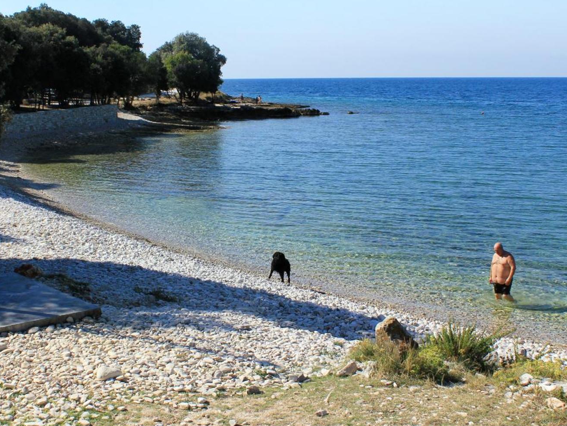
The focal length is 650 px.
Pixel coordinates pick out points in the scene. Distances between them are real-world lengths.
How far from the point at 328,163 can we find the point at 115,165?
14745mm

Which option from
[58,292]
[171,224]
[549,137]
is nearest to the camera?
[58,292]

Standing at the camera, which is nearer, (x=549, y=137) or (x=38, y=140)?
(x=38, y=140)

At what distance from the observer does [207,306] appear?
43.2ft

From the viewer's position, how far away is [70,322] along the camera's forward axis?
10.2 meters

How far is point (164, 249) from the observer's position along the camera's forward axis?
68.1 ft

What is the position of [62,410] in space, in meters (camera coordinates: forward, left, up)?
(7.28, 2.49, -2.21)

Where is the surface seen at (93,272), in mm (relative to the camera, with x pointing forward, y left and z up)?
(14535, 4296, -1335)

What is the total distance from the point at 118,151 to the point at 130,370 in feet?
140

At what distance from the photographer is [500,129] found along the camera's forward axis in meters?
75.8

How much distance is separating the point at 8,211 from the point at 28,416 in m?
17.1

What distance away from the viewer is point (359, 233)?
2414 cm

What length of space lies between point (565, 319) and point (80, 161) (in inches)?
1357

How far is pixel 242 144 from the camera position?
192ft

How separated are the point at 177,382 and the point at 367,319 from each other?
6637mm

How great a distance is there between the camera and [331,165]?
44677mm

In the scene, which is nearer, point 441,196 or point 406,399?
point 406,399

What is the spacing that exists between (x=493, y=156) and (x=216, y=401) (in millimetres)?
46207

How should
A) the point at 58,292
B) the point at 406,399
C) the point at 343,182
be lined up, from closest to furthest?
the point at 406,399 → the point at 58,292 → the point at 343,182

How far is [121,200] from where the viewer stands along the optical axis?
30.2 m

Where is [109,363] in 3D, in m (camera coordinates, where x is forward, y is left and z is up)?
(8.68, 2.33, -2.01)

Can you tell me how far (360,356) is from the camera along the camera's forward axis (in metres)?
9.88

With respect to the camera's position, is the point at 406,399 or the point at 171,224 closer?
the point at 406,399
